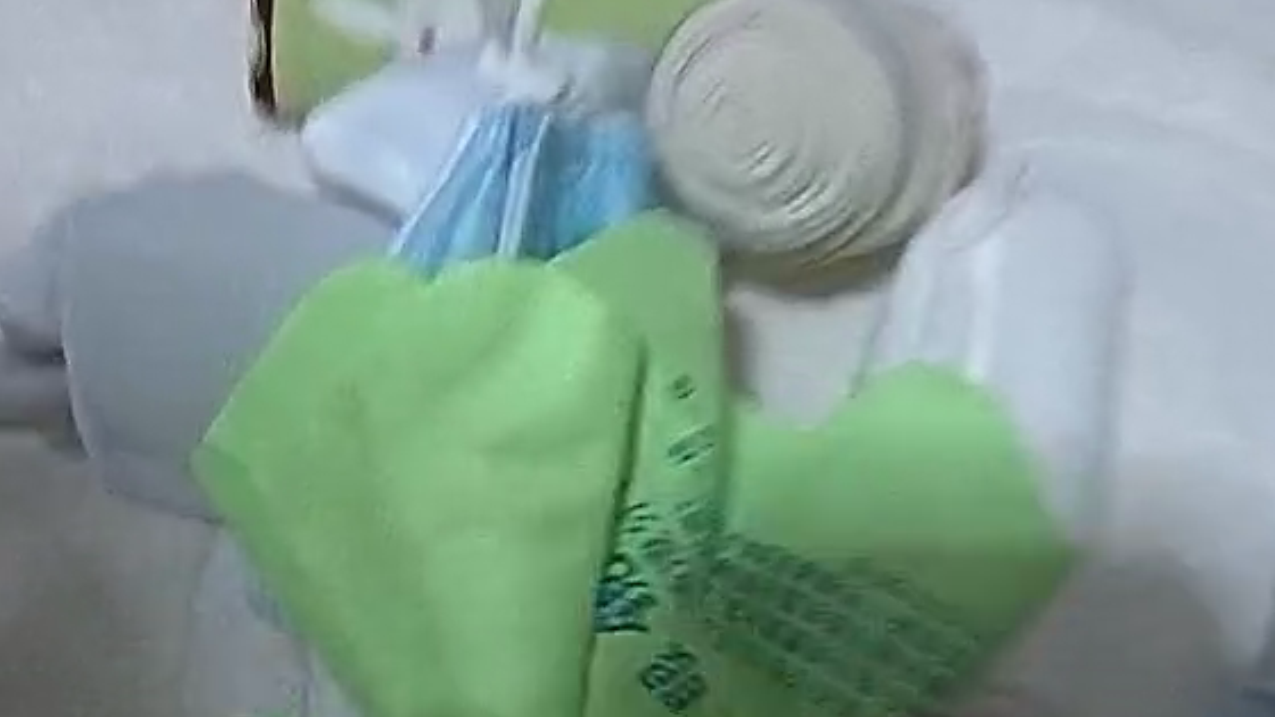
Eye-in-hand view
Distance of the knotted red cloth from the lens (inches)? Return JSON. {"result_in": null}
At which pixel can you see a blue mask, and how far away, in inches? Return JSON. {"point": [522, 185], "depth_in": 7.2}
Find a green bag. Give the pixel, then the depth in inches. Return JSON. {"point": [579, 529], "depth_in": 7.1}
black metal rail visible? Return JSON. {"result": false}
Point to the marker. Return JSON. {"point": null}
